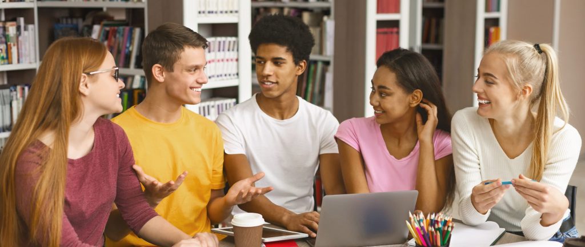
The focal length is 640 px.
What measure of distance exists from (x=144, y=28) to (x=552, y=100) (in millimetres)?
2701

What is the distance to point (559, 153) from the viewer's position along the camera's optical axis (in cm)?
191

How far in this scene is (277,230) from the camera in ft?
5.95

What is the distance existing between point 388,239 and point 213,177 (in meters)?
0.70

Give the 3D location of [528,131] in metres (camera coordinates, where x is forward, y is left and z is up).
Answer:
(2.00, -0.74, -0.02)

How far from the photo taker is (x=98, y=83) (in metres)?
1.62

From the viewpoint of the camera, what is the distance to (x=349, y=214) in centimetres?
163

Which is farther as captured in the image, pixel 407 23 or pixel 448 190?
pixel 407 23

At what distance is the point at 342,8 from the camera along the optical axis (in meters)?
4.52

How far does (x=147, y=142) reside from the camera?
2.01 metres

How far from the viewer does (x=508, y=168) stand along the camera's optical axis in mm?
2018

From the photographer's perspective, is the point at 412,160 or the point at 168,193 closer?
the point at 168,193

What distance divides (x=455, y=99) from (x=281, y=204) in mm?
3818

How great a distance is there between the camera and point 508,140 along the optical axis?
2.04m

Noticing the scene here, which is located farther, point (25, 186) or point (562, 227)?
point (562, 227)

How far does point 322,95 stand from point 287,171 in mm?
2476

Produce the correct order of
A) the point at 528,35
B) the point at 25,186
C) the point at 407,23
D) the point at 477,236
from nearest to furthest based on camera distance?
1. the point at 25,186
2. the point at 477,236
3. the point at 407,23
4. the point at 528,35

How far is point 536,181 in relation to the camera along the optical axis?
71.1 inches

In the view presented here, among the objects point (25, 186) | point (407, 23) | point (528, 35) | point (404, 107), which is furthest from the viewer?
point (528, 35)

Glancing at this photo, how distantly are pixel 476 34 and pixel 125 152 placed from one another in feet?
14.5

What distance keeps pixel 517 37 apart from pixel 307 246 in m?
4.94

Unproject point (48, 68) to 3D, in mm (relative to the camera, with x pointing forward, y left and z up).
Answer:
(1548, 594, 134)

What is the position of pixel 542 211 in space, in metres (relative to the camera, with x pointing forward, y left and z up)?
(1.75, -0.69, -0.24)
